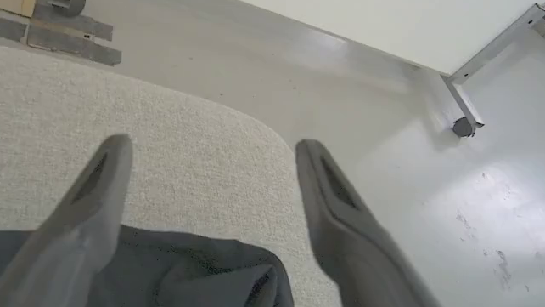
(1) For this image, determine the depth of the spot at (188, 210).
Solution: approximately 0.250 meters
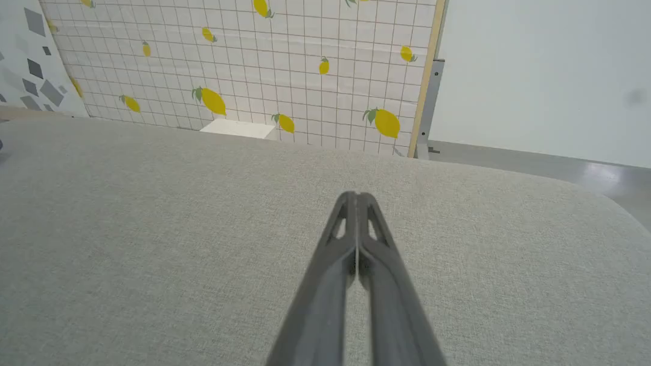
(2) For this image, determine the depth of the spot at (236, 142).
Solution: approximately 0.454 meters
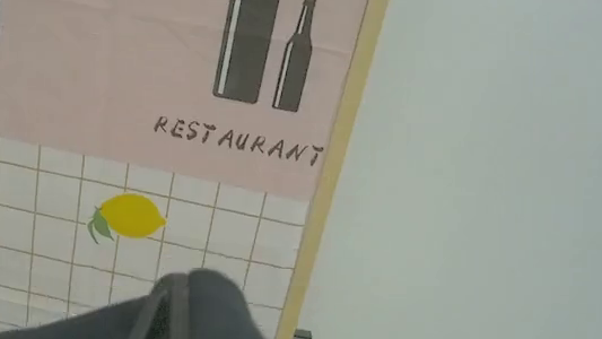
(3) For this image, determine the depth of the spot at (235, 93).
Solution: approximately 0.558 meters
